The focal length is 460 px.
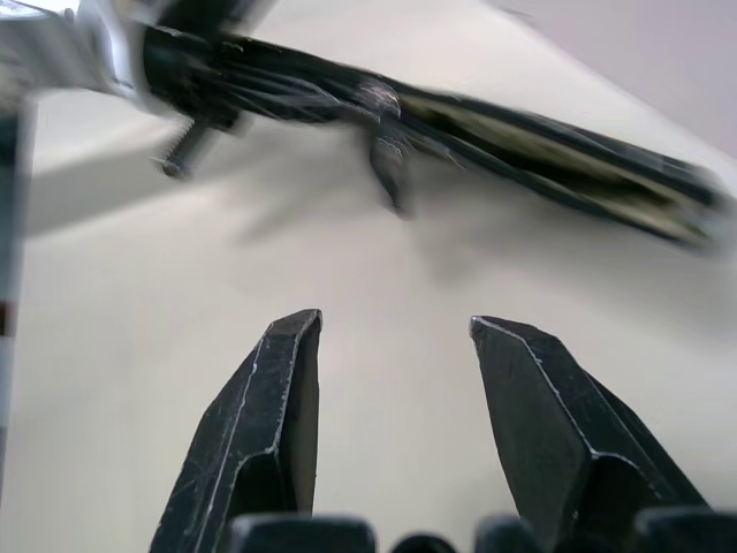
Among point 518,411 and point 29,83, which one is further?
point 29,83

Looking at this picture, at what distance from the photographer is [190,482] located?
0.190 ft

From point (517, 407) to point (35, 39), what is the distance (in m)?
0.272

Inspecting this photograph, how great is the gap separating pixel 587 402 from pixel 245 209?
23.4cm

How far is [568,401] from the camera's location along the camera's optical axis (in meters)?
0.065

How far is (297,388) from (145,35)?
0.204 m

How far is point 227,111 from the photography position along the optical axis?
9.04 inches

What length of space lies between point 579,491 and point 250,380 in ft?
0.160

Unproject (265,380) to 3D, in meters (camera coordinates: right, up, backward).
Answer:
(-0.015, -0.016, -0.068)

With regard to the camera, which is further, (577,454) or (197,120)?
(197,120)

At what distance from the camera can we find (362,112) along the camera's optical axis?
205mm

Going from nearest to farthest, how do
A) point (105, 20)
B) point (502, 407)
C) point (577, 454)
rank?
point (577, 454) → point (502, 407) → point (105, 20)

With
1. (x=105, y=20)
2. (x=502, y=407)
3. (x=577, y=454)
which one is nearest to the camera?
(x=577, y=454)

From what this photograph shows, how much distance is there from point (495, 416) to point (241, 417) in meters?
0.050

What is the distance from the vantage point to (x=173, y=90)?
0.218m

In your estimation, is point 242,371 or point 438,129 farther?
point 438,129

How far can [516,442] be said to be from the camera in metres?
0.077

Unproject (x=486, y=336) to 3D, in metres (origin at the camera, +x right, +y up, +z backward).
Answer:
(0.025, -0.012, -0.093)

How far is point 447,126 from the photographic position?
0.209 m

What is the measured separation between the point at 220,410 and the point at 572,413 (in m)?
0.050

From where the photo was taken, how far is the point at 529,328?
8.4 cm

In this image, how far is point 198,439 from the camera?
6.2cm

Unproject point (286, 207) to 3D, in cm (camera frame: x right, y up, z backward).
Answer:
(-4.5, 4.0, -26.5)
